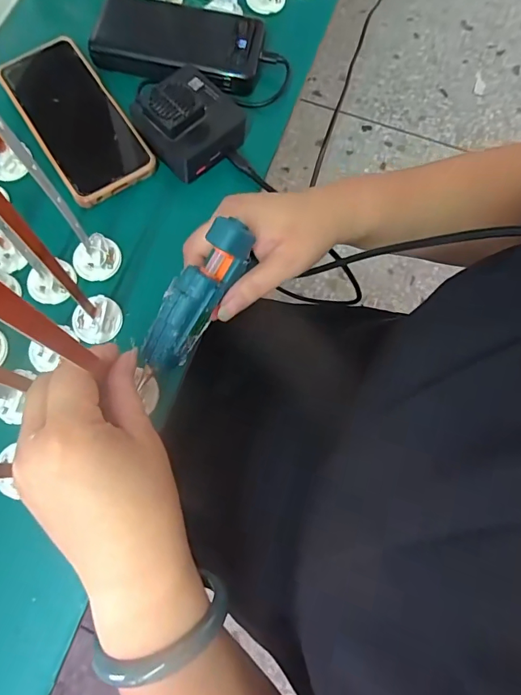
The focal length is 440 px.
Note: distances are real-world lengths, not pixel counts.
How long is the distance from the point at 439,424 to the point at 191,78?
0.34 meters

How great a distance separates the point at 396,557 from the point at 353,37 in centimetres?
159.8

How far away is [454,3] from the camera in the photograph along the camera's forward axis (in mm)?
1420

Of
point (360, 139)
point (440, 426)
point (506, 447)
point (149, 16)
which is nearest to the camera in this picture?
point (506, 447)

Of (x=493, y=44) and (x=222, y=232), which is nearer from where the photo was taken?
(x=222, y=232)

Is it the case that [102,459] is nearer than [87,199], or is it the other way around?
[102,459]

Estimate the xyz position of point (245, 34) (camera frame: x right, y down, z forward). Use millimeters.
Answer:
(-16, -288, 396)

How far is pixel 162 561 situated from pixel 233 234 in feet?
0.60

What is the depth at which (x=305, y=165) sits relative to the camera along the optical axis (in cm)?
126.7

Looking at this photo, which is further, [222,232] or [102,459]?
[222,232]

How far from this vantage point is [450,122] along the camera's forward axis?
4.335ft

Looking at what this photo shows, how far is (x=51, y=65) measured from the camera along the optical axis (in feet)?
1.23

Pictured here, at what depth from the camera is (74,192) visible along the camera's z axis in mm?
356

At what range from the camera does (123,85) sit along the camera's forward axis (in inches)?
15.86

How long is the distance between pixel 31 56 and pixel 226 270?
0.29 meters

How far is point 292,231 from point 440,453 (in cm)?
17.2

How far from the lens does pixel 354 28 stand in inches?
54.84

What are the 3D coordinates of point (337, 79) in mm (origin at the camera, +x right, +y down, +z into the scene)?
(216, -784, 1292)

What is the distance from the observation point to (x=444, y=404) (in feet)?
0.70

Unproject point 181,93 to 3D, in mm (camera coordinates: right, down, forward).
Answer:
(-67, -211, 352)

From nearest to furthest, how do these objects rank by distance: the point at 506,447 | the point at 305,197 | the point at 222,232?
the point at 506,447 → the point at 222,232 → the point at 305,197

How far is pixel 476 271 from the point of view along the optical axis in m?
0.25

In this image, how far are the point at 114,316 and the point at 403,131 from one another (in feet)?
4.06
